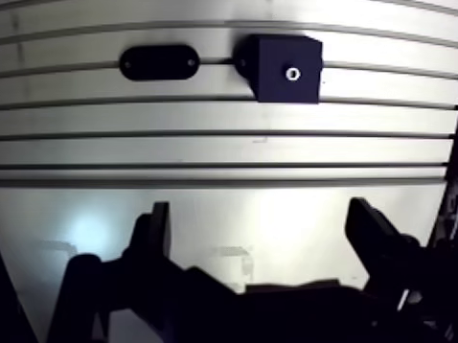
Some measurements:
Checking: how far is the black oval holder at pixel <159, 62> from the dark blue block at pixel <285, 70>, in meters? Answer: Around 0.16 m.
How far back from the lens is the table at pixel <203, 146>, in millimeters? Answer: Around 519 mm.
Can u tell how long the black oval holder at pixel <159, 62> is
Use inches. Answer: Around 4 in.
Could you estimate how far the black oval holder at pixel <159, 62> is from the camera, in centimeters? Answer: Around 45 cm.
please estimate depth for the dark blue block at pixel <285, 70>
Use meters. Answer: Around 0.40 m.
